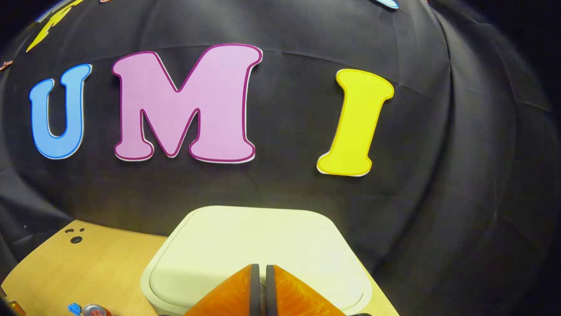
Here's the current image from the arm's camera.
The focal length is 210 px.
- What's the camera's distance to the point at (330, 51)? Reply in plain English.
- Its depth is about 396 mm.
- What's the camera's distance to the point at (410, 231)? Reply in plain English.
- Its depth is about 580 mm.
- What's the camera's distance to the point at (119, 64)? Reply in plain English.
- Its depth is about 314 mm.
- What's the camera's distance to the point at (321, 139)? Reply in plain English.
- Its depth is about 463 mm.
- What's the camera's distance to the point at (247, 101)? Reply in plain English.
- Its depth is about 412 mm.
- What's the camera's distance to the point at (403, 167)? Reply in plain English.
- Its depth is about 523 mm.
